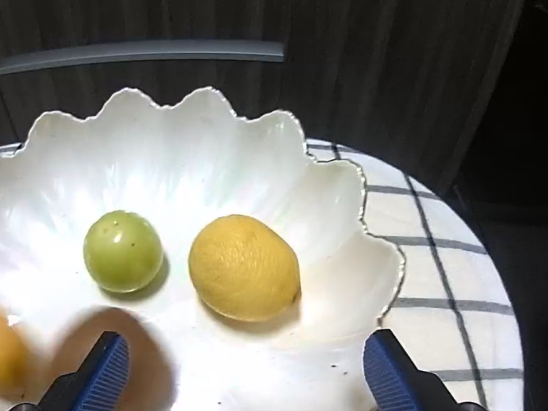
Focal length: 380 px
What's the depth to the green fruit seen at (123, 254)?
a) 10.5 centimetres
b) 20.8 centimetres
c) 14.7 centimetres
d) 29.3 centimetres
b
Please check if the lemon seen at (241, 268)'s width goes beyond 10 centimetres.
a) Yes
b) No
b
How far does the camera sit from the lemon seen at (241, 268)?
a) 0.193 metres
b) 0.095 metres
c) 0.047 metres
a
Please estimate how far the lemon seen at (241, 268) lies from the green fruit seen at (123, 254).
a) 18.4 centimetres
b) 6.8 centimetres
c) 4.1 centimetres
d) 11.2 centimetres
b
